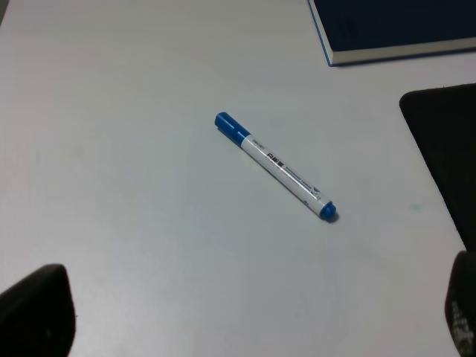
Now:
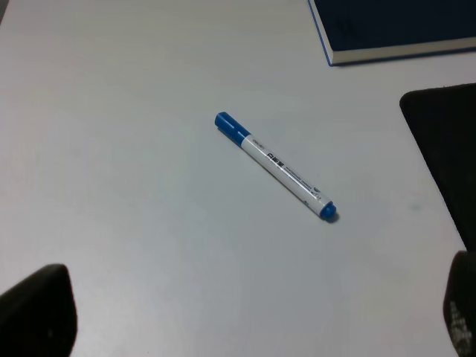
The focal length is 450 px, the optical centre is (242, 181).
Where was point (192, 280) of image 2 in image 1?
[191, 280]
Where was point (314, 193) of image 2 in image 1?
[314, 193]
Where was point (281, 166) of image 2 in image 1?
[281, 166]
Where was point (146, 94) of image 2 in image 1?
[145, 93]
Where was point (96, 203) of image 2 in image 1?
[95, 203]
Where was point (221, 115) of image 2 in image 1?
[221, 115]
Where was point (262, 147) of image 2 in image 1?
[262, 147]
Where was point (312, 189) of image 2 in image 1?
[312, 189]
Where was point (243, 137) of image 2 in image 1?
[243, 137]
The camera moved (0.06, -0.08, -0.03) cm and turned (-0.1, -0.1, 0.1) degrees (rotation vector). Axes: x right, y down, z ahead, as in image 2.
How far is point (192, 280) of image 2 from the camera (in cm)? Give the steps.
In image 1: (191, 280)
Lens distortion: small
With the camera's turn undone = (191, 280) rotated by (0.1, 0.1, -0.1) degrees = (192, 279)
Shift in y = 279 - 280 = -1 px, too small to triangulate
Depth by eye: about 34.3 cm
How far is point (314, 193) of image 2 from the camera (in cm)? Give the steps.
In image 1: (314, 193)
Lens distortion: small
With the camera's turn undone = (314, 193) rotated by (0.1, 0.1, -0.1) degrees = (315, 192)
Shift in x = 315 - 314 = 1 px, too small to triangulate
Depth by eye: about 36.9 cm
